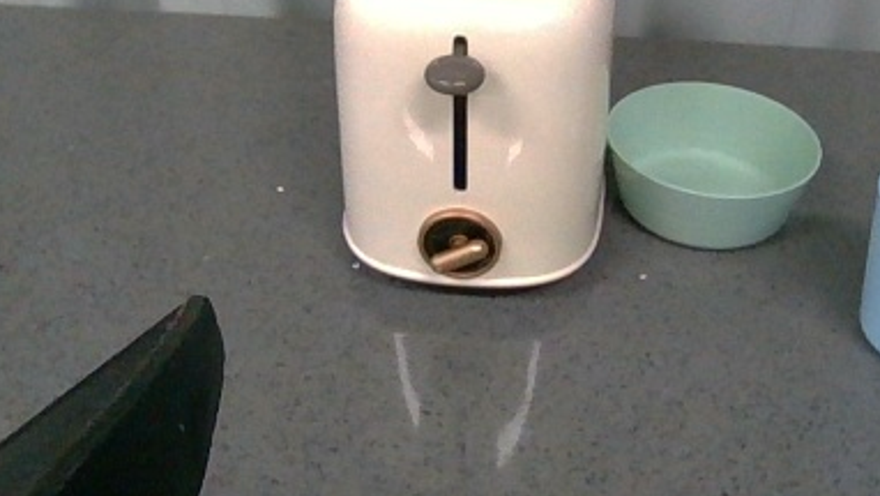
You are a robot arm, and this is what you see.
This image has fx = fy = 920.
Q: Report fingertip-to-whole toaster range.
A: 28.0 centimeters
